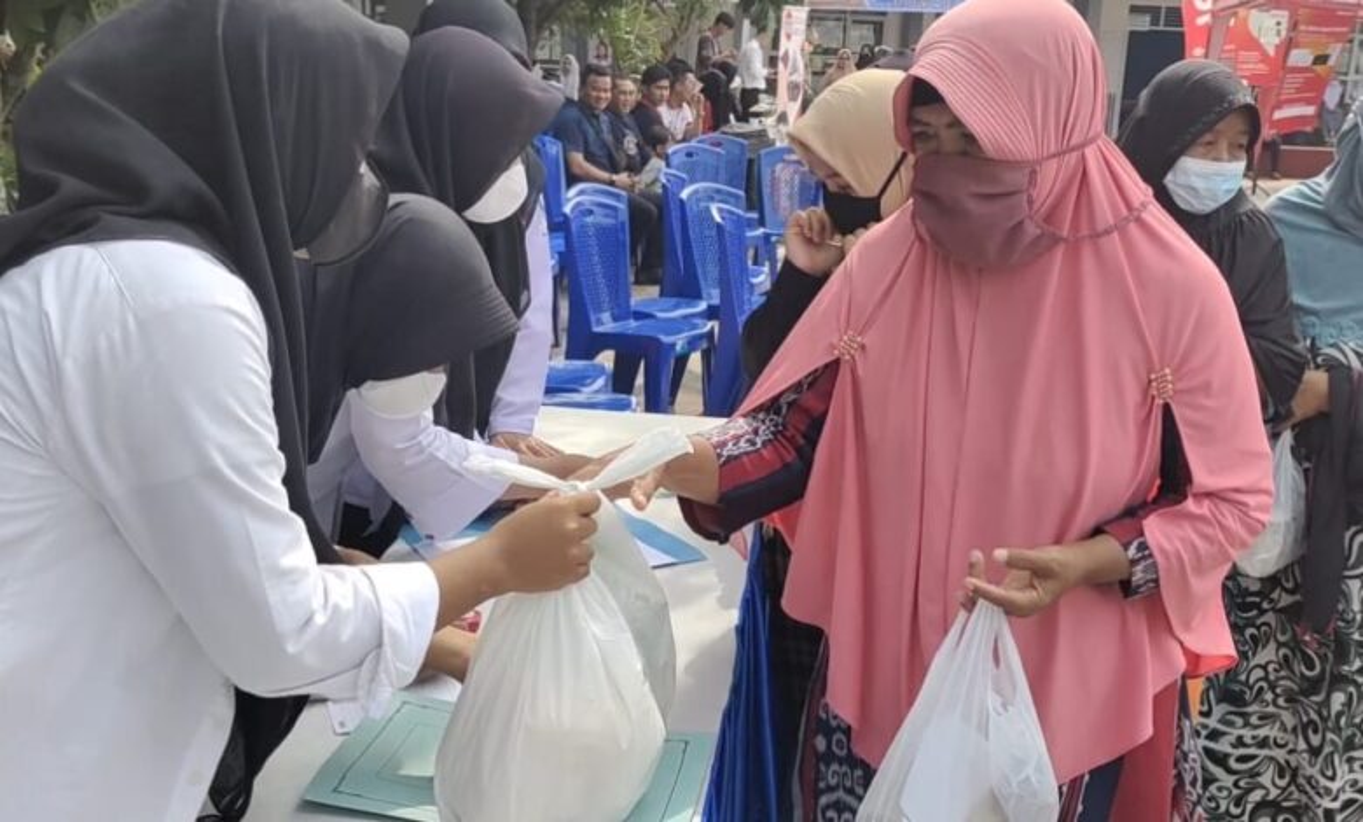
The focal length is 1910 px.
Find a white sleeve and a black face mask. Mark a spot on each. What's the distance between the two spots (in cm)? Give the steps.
White sleeve: pixel (233, 509), depth ≈ 208.1 cm
Black face mask: pixel (857, 207), depth ≈ 313.2 cm
Gap across the image ≈ 89.4 cm
Depth gap = 313.2 − 208.1 = 105.1 cm
Total distance = √(gap across the image² + depth gap²) = √(89.4² + 105.1²) = 138.0 cm
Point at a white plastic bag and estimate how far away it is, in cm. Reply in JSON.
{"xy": [1279, 518], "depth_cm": 316.3}
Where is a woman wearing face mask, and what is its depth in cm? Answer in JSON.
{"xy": [474, 189], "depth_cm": 344.0}
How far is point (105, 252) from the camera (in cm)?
206.6
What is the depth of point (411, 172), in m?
3.365
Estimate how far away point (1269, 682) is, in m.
3.315
